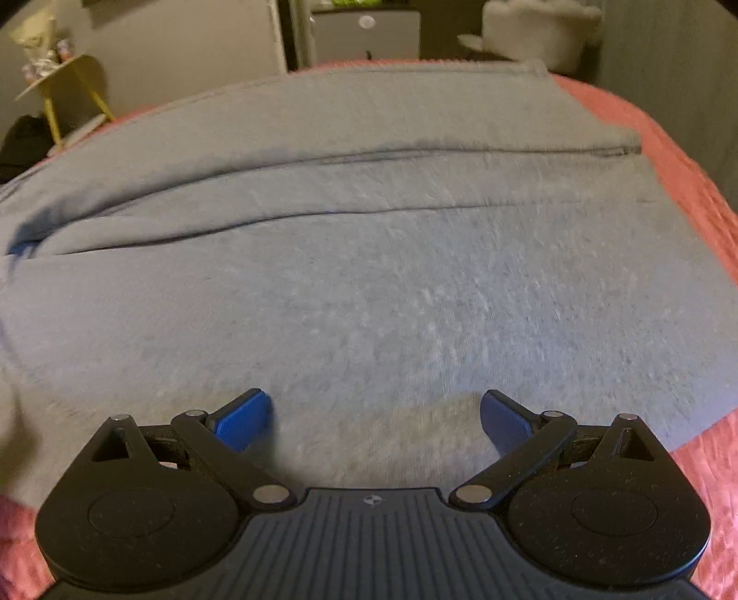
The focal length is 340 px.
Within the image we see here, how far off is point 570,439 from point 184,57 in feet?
6.421

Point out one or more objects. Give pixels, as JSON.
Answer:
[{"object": "pale chair", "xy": [539, 27]}, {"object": "red bed cover", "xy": [692, 194]}]

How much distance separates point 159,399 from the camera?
0.129 metres

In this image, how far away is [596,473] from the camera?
0.056 meters

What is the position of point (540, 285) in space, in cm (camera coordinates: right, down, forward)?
(8.3, -1.6, 16.0)

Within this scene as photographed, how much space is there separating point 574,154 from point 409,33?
1.133 meters

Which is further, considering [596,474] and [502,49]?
[502,49]

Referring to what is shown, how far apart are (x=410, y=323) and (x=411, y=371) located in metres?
0.023

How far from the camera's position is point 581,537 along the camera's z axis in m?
0.042

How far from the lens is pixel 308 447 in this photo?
12.3 centimetres

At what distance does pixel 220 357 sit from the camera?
0.142 metres

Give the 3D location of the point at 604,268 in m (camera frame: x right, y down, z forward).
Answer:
(0.132, -0.028, 0.167)

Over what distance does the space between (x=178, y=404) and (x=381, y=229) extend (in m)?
0.131

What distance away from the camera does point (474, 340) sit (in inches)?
5.67

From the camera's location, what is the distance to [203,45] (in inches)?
44.28

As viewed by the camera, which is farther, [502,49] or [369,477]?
[502,49]

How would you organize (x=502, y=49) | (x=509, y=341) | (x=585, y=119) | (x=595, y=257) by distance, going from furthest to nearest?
(x=502, y=49)
(x=585, y=119)
(x=595, y=257)
(x=509, y=341)

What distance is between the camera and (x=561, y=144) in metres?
0.229
